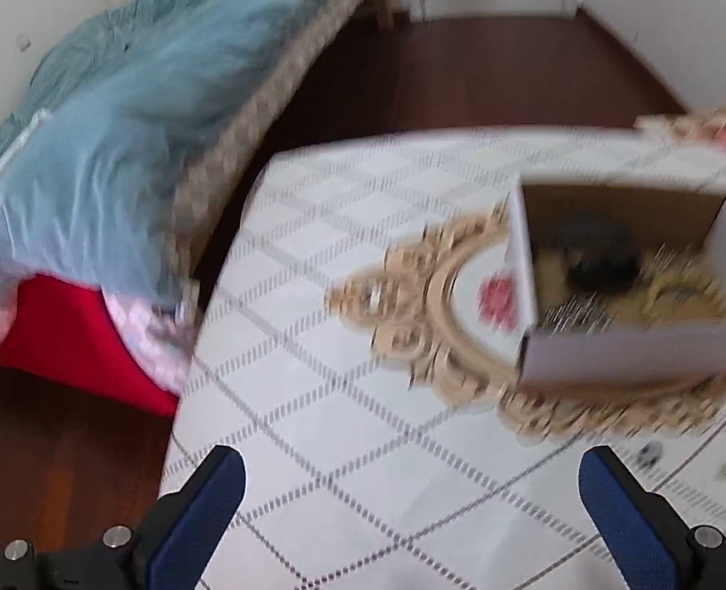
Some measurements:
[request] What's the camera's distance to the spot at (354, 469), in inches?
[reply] Around 9.6in.
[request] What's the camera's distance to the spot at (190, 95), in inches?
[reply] Around 18.8in.
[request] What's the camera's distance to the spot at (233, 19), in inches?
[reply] Around 24.7in.
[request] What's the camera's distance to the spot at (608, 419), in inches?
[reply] Around 8.6in.
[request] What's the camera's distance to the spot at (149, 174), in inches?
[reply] Around 15.6in.
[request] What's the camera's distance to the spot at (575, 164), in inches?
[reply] Around 14.1in.
